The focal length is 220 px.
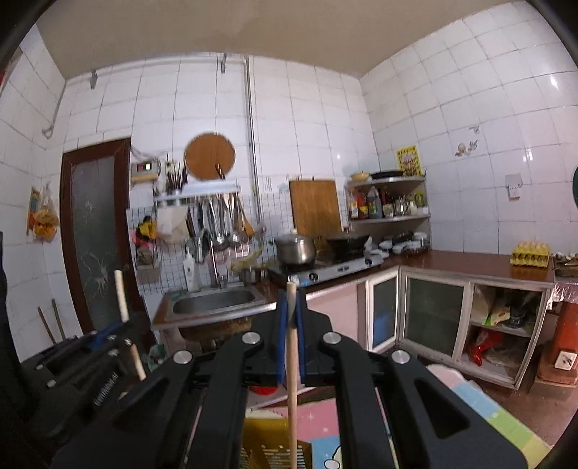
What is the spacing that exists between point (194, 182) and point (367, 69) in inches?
85.66

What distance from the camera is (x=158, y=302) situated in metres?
1.307

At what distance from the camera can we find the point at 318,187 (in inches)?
70.59

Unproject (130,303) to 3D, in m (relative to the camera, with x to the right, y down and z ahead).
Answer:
(-1.115, 0.469, 1.223)

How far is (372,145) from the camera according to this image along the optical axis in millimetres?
2100

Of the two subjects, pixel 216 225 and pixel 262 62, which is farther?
pixel 262 62

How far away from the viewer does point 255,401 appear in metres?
1.042

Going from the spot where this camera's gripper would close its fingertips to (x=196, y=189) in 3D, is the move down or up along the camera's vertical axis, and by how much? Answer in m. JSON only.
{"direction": "up", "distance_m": 0.347}

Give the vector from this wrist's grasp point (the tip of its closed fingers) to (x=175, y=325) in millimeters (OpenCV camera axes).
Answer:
(-508, 357, 706)

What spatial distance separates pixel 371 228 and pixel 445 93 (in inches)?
57.37

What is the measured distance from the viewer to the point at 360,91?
206.5 centimetres

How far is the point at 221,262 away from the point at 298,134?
1201mm

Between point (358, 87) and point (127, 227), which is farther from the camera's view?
point (358, 87)

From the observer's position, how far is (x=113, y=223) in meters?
1.183

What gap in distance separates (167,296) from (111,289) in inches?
18.96

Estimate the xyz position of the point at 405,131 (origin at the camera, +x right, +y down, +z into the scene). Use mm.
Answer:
(1098, -1004, 1731)

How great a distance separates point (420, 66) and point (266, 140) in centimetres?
163.2

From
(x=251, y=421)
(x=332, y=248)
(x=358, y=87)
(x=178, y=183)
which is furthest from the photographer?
(x=358, y=87)

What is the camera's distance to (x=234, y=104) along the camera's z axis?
1.503 m

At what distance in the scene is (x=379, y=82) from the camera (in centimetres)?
182.0

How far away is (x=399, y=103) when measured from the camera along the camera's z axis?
5.535 feet

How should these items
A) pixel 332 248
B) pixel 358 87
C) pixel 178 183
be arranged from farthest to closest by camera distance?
pixel 358 87, pixel 332 248, pixel 178 183

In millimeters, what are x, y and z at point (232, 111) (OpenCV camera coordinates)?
(-443, -979, 1501)

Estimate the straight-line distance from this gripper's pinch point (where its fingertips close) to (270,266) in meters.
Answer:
1.376

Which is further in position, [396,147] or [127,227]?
[396,147]

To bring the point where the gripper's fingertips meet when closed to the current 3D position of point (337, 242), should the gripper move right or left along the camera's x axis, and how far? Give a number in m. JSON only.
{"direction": "right", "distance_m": 0.317}

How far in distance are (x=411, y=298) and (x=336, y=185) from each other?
1.127 metres
